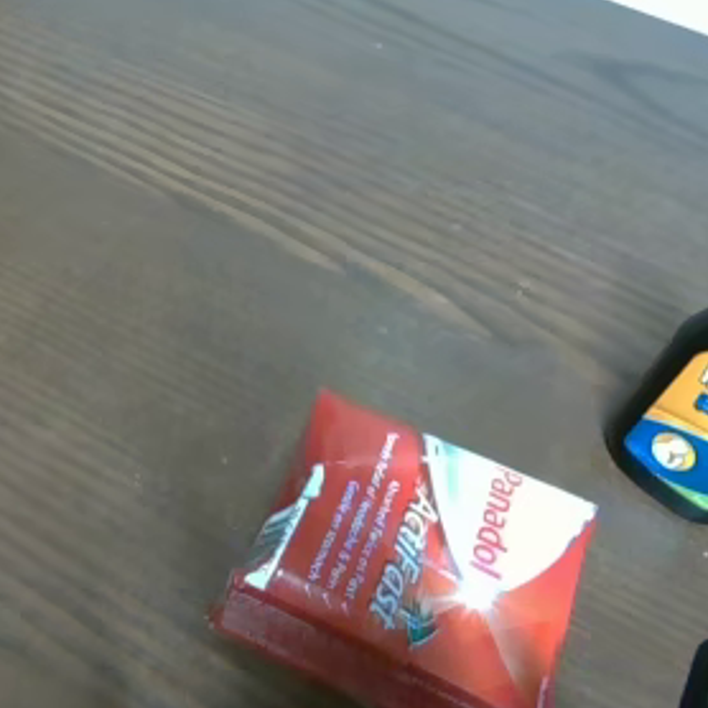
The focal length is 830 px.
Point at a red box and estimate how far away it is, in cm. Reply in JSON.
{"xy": [403, 594], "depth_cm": 20.2}
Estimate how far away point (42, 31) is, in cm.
39.7
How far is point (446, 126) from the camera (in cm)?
40.1
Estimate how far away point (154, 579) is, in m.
0.230
